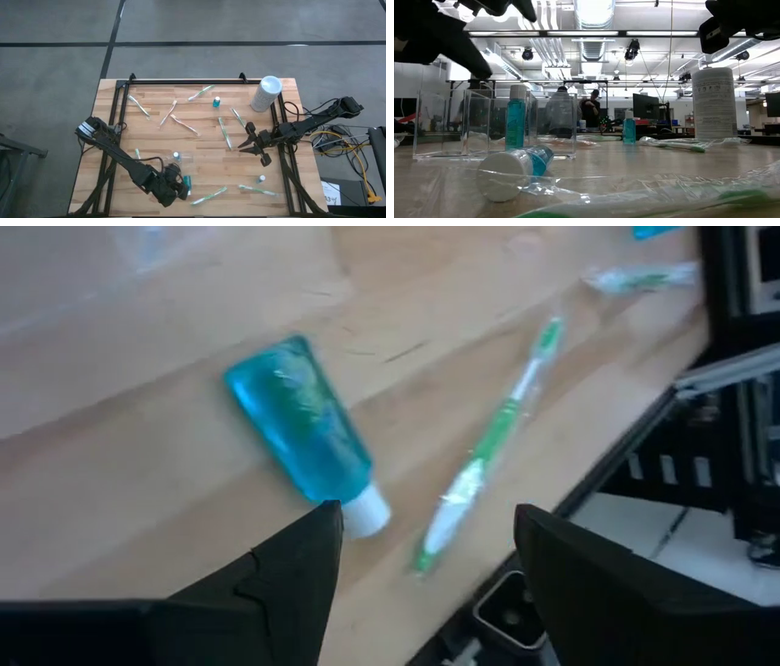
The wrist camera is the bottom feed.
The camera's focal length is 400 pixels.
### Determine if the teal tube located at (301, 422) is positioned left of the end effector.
Yes

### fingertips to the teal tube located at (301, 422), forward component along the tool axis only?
Approximately 5.3 cm

